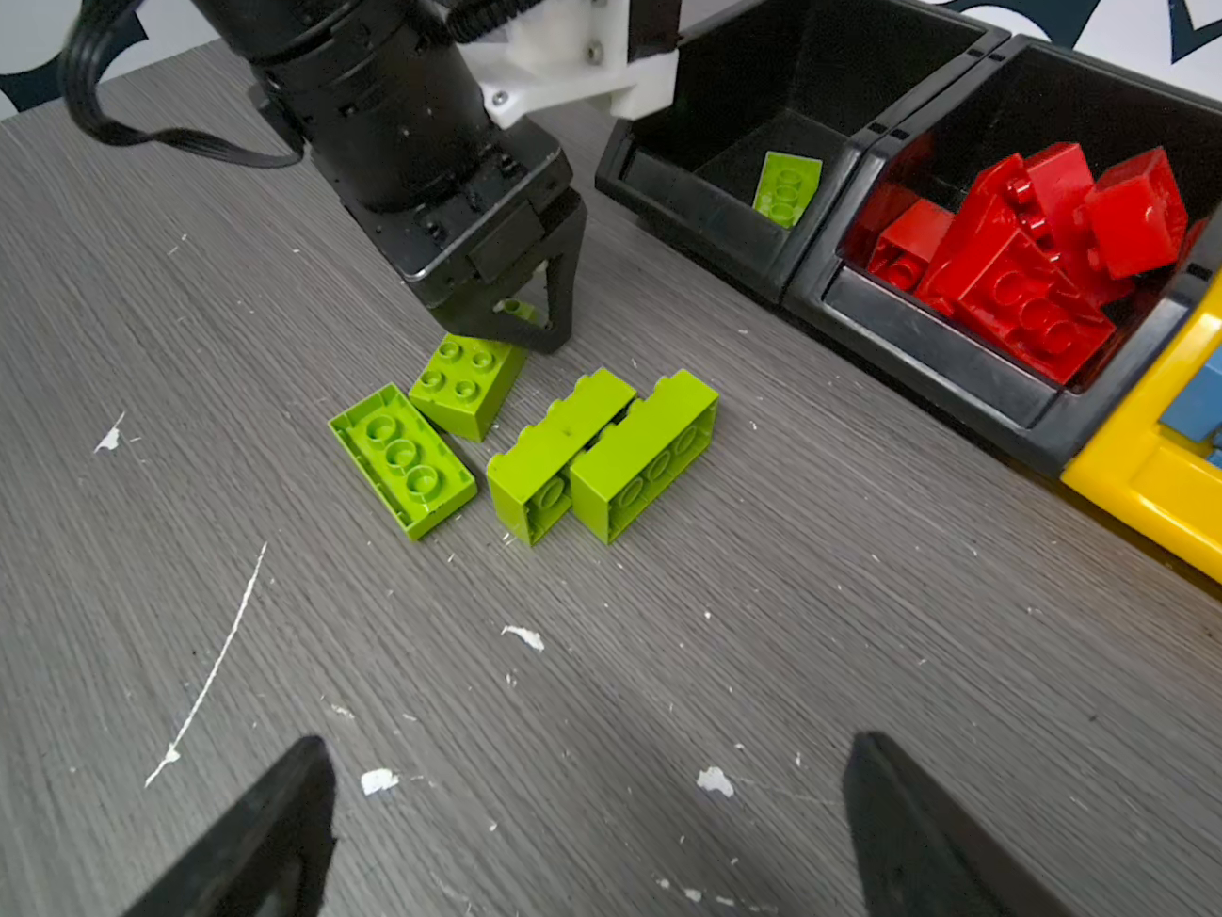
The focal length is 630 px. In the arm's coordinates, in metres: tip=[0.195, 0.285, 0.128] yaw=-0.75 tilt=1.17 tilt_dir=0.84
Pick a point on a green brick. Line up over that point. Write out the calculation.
Green brick: at (411, 466)
Going straight down, the gripper lands at: (610, 867)
Offset right in the picture ≈ -0.076 m
Offset up in the picture ≈ 0.124 m
Picture right, in the arm's axes = (cos(yaw), sin(yaw)) = (cos(-0.75), sin(-0.75)) = (0.732, -0.682)
Picture up, in the arm's axes = (-sin(yaw), cos(yaw)) = (0.682, 0.732)
Move = offset right × picture right + offset up × picture up = -0.076 × (0.732, -0.682) + 0.124 × (0.682, 0.732) = (0.029, 0.143) m
Target = tip + move = (0.195, 0.285) + (0.029, 0.143) = (0.224, 0.428) m
Length of the move = √(0.029² + 0.143²) = 0.146 m
Already lined up (within 0.02 m)? 0.146 ≥ 0.02, so no
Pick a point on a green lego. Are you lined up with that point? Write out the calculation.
Green lego: at (531, 490)
Going straight down, the gripper lands at: (610, 867)
Offset right in the picture ≈ -0.025 m
Offset up in the picture ≈ 0.102 m
Picture right, in the arm's axes = (cos(yaw), sin(yaw)) = (cos(-0.75), sin(-0.75)) = (0.732, -0.682)
Picture up, in the arm's axes = (-sin(yaw), cos(yaw)) = (0.682, 0.732)
Move = offset right × picture right + offset up × picture up = -0.025 × (0.732, -0.682) + 0.102 × (0.682, 0.732) = (0.051, 0.092) m
Target = tip + move = (0.195, 0.285) + (0.051, 0.092) = (0.246, 0.377) m
Length of the move = √(0.051² + 0.092²) = 0.105 m
Lined up (within 0.02 m)? 0.105 ≥ 0.02, so no
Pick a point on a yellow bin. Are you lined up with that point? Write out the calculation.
Yellow bin: at (1139, 474)
Going straight down, the gripper lands at: (610, 867)
Offset right in the picture ≈ 0.183 m
Offset up in the picture ≈ 0.097 m
Picture right, in the arm's axes = (cos(yaw), sin(yaw)) = (cos(-0.75), sin(-0.75)) = (0.732, -0.682)
Picture up, in the arm's axes = (-sin(yaw), cos(yaw)) = (0.682, 0.732)
Move = offset right × picture right + offset up × picture up = 0.183 × (0.732, -0.682) + 0.097 × (0.682, 0.732) = (0.200, -0.054) m
Target = tip + move = (0.195, 0.285) + (0.200, -0.054) = (0.395, 0.231) m
Length of the move = √(0.200² + (-0.054)²) = 0.207 m
Lined up (within 0.02 m)? 0.207 ≥ 0.02, so no
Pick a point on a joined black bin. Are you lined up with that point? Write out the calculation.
Joined black bin: at (819, 58)
Going straight down, the gripper lands at: (610, 867)
Offset right in the picture ≈ 0.140 m
Offset up in the picture ≈ 0.381 m
Picture right, in the arm's axes = (cos(yaw), sin(yaw)) = (cos(-0.75), sin(-0.75)) = (0.732, -0.682)
Picture up, in the arm's axes = (-sin(yaw), cos(yaw)) = (0.682, 0.732)
Move = offset right × picture right + offset up × picture up = 0.140 × (0.732, -0.682) + 0.381 × (0.682, 0.732) = (0.362, 0.183) m
Target = tip + move = (0.195, 0.285) + (0.362, 0.183) = (0.557, 0.468) m
Length of the move = √(0.362² + 0.183²) = 0.406 m
Lined up (within 0.02 m)? 0.406 ≥ 0.02, so no
